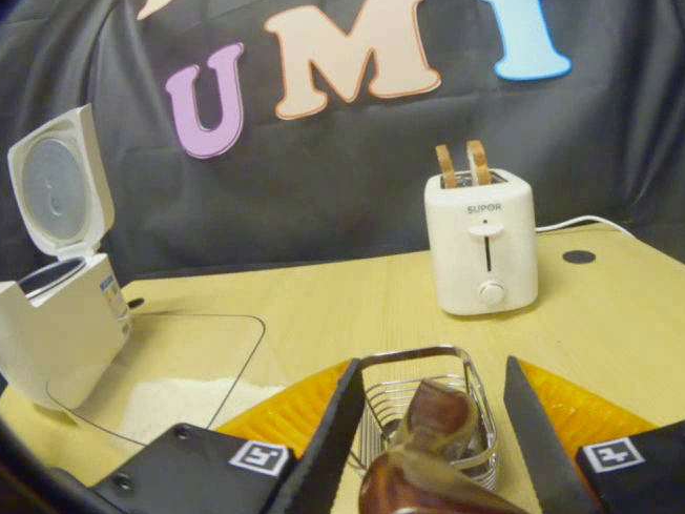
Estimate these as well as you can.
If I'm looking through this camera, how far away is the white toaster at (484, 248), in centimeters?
31.7cm
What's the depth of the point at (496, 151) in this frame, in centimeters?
57.0cm
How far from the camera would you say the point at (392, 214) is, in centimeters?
69.3cm
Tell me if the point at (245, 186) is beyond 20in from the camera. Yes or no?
yes
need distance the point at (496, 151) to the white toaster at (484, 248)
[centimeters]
36.7cm
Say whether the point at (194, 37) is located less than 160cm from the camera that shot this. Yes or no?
yes
